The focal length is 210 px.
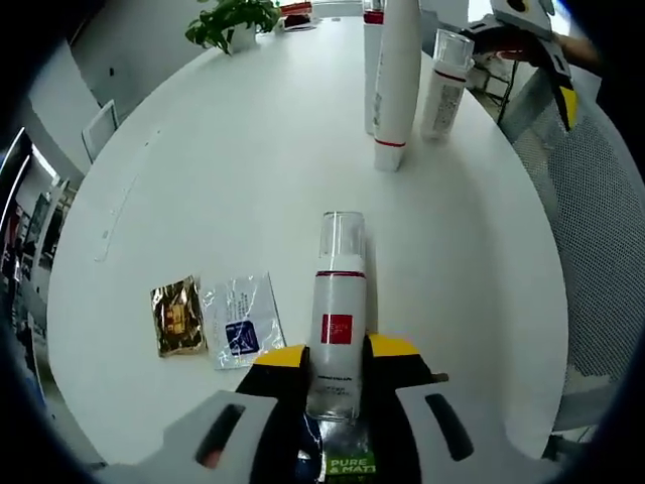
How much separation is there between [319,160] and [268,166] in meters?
0.050

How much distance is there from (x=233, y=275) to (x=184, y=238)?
72 mm

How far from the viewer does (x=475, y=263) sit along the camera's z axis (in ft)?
0.446

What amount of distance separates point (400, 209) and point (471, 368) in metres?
0.135

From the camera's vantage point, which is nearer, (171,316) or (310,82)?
(171,316)

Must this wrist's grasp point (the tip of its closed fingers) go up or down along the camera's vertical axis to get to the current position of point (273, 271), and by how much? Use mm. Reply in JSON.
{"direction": "up", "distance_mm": 29}

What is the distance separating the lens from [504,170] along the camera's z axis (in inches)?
6.73

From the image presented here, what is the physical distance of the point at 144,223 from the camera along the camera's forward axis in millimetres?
187

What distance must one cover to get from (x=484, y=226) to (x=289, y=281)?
167mm

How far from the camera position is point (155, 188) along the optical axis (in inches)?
8.28

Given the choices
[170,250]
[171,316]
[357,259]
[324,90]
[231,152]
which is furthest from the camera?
[324,90]

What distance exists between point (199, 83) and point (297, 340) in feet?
2.199

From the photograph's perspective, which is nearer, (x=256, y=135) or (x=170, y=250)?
(x=170, y=250)

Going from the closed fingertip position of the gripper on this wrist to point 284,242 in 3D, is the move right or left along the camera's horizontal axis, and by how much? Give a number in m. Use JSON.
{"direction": "left", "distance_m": 0.030}

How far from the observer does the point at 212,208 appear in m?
0.181

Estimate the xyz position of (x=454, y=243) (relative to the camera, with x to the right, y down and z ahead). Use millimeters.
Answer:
(98, 2, 145)

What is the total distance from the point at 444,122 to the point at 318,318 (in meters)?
0.200

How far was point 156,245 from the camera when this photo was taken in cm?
17.1

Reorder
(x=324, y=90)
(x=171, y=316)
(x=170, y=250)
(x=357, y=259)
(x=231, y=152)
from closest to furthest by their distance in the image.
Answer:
(x=357, y=259)
(x=171, y=316)
(x=170, y=250)
(x=231, y=152)
(x=324, y=90)

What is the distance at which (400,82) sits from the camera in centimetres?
9.5

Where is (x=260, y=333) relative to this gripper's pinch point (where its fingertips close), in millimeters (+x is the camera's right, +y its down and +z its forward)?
(-43, 12, 6)

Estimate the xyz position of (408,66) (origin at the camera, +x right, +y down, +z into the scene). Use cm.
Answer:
(4.6, -9.9, 8.4)

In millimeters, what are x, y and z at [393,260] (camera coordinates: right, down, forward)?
(46, 14, 145)

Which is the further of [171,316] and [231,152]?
[231,152]

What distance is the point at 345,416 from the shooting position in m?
0.078

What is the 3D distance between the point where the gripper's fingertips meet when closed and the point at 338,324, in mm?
29

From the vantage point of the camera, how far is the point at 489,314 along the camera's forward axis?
4.67 inches
